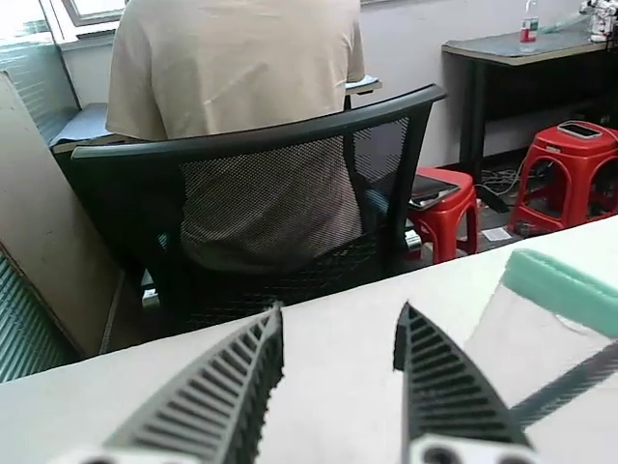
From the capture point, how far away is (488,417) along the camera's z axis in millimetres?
83

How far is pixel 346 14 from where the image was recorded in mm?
868

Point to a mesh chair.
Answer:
(270, 203)

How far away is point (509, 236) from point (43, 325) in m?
1.776

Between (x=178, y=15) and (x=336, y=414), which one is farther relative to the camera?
(x=178, y=15)

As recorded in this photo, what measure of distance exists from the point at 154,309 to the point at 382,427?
529mm

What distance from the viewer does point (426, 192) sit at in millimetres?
1416

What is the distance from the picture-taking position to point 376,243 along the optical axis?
2.614 feet

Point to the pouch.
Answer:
[556, 280]

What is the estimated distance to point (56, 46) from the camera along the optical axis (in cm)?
183.4

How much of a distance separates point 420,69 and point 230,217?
1.849 metres

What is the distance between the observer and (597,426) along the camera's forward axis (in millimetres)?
336

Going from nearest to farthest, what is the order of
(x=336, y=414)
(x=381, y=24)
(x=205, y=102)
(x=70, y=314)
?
(x=336, y=414), (x=205, y=102), (x=70, y=314), (x=381, y=24)

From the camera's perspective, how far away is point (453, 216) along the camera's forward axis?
139.6cm

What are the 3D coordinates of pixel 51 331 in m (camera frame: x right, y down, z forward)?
(-0.610, 0.230, 1.034)

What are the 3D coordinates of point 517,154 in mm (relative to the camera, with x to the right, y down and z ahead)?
(1102, -421, 2324)

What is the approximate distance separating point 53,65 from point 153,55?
1.312 m

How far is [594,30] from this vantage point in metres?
1.746

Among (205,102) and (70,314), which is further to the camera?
(70,314)
